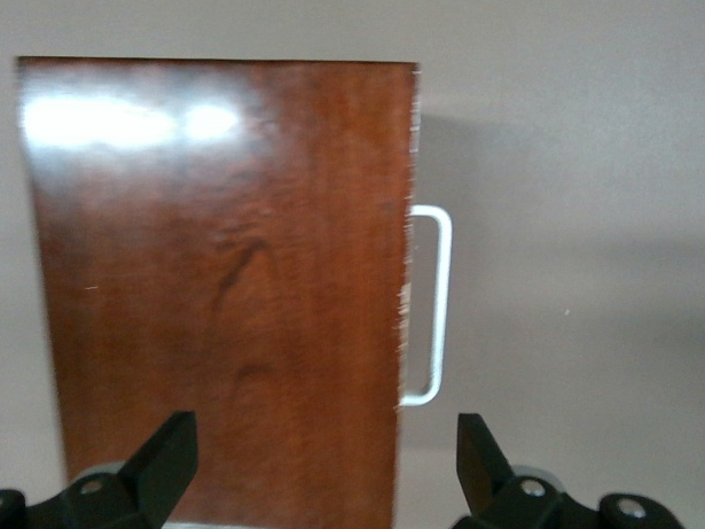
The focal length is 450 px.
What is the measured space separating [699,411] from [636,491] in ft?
0.418

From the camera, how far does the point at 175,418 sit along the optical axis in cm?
14.3

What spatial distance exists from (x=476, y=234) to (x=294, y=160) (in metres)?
0.284

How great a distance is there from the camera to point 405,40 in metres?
0.466

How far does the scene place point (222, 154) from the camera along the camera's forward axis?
11.24 inches

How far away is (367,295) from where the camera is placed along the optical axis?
29.8 centimetres

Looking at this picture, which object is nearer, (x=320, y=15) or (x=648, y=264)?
(x=320, y=15)

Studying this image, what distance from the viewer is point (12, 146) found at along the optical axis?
20.04 inches

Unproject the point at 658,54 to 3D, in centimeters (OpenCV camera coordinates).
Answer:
(31.8, -21.8, 45.8)

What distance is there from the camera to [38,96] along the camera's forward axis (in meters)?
0.286

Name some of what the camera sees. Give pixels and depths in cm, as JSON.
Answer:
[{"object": "box", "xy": [225, 287], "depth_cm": 30.2}]

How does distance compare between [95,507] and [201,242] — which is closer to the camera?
[95,507]

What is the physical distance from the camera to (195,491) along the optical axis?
33.7cm

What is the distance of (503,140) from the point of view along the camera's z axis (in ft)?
1.581

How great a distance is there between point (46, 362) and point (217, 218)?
428mm

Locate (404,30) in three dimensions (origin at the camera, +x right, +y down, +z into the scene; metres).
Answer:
(0.054, -0.245, 0.464)

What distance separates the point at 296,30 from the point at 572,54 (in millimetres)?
291

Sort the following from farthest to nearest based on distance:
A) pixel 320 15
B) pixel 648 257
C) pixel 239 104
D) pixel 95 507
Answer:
pixel 648 257 > pixel 320 15 > pixel 239 104 > pixel 95 507
